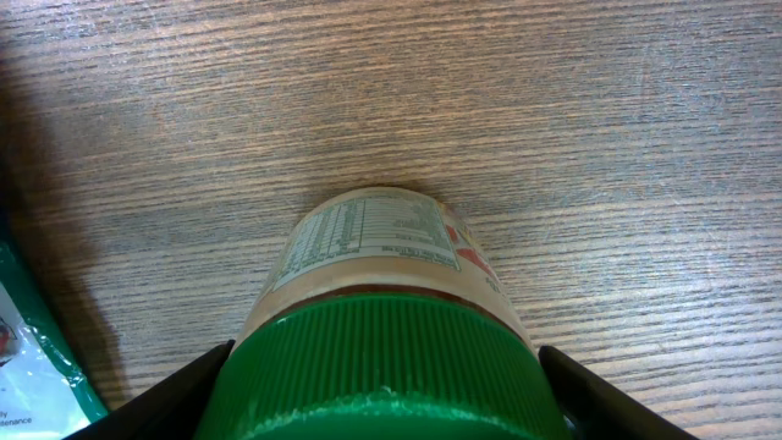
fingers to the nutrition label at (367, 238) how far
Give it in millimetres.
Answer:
32
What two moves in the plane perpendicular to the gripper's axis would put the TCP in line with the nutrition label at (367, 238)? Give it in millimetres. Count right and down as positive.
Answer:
[-4, -31]
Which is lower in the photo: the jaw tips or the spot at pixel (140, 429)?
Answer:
The spot at pixel (140, 429)
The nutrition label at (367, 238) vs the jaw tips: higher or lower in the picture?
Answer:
Higher
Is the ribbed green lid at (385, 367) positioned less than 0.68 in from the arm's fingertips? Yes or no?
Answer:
No
